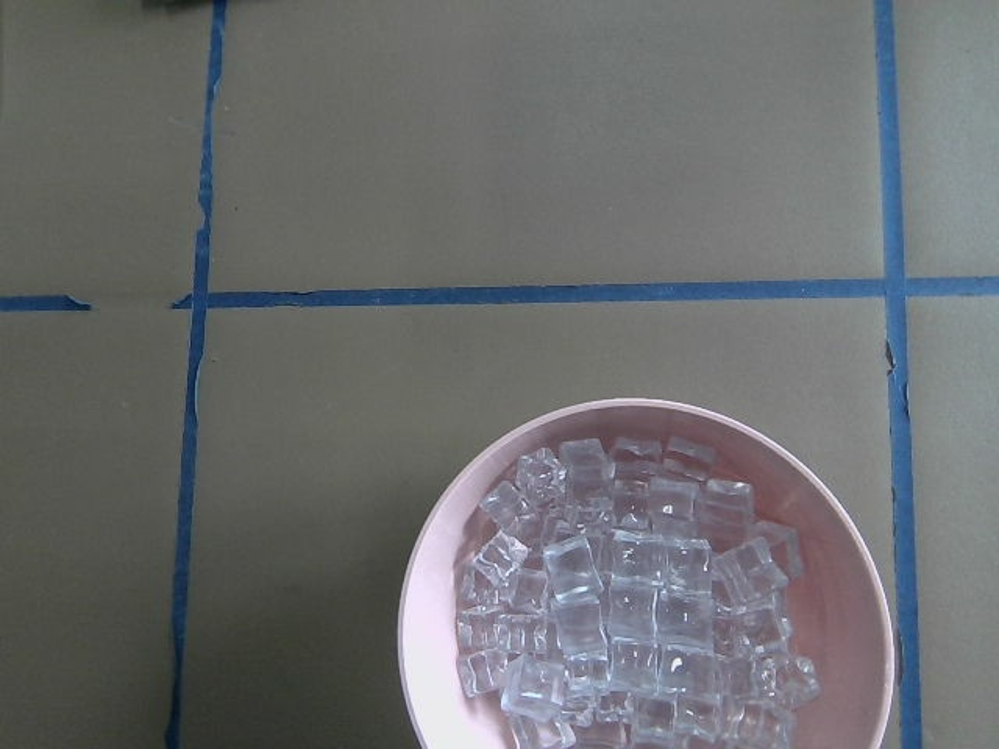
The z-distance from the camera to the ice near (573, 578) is 34.7 cm.
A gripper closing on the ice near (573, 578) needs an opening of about 2.3 cm.
